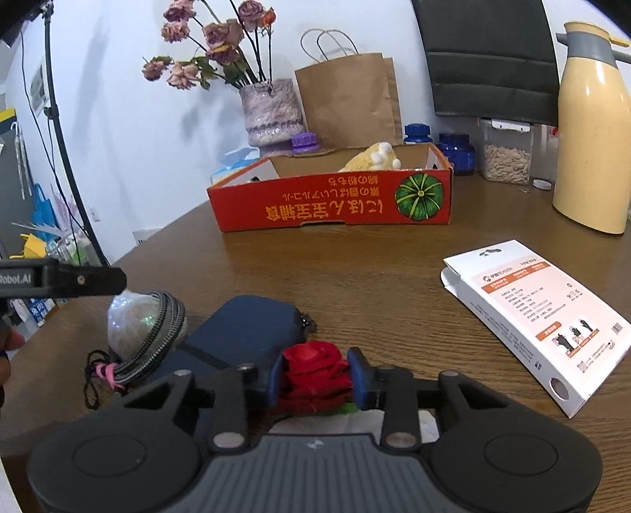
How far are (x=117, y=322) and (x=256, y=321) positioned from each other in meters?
0.104

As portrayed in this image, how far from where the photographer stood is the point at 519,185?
43.2 centimetres

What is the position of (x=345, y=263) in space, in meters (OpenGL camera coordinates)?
(0.028, 0.021, -0.288)

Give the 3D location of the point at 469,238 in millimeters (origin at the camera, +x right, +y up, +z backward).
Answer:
(170, 52, -292)

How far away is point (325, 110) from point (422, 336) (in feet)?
1.771

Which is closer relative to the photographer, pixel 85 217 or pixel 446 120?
pixel 446 120

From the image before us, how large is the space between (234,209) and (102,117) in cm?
109.0

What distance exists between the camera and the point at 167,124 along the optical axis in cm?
77.2

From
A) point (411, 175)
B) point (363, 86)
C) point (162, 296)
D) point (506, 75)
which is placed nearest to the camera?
point (162, 296)

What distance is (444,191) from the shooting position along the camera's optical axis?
0.990 ft

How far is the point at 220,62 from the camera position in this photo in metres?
0.435

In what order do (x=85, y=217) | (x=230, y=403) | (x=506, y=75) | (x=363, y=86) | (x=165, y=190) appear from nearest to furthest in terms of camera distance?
(x=230, y=403) → (x=506, y=75) → (x=363, y=86) → (x=85, y=217) → (x=165, y=190)

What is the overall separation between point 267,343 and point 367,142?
1.655 ft

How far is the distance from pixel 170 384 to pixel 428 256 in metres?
0.258

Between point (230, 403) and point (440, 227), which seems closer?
point (230, 403)

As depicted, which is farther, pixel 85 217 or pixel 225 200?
pixel 85 217

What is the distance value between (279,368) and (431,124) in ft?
2.058

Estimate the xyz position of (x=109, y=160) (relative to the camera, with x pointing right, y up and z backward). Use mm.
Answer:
(-913, 548, -965)

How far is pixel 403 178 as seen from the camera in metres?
0.306

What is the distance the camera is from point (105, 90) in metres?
0.750

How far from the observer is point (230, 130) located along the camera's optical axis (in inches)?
28.39

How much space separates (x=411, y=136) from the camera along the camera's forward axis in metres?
0.519

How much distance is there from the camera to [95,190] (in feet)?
3.676
